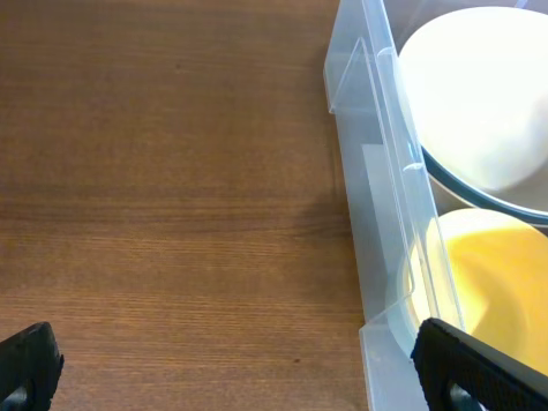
L/R offset to the yellow bowl at [517, 288] from the tips, in cm? Tell me briefly.
Answer: Best guess: 19.5 centimetres right.
What's the move from fingertips to the pale bowl at [505, 104], per gripper axis, in cm? Answer in a sentence.
Answer: That's 25.0 centimetres right, 0.7 centimetres up and 28.7 centimetres forward.
